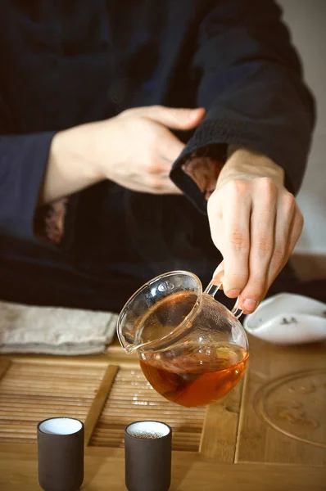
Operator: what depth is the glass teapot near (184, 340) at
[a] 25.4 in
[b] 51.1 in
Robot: a
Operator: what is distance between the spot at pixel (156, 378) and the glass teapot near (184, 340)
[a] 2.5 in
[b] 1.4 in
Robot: b
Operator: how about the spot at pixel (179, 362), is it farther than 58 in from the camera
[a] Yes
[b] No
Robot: b
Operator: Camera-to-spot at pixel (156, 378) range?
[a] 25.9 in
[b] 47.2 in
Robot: a
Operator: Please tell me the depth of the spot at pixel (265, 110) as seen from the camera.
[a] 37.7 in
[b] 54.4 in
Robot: a
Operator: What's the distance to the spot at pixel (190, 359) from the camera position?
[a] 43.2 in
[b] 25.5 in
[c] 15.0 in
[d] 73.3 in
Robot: b
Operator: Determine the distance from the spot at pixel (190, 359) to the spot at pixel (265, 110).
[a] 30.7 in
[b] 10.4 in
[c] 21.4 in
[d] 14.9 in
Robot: d
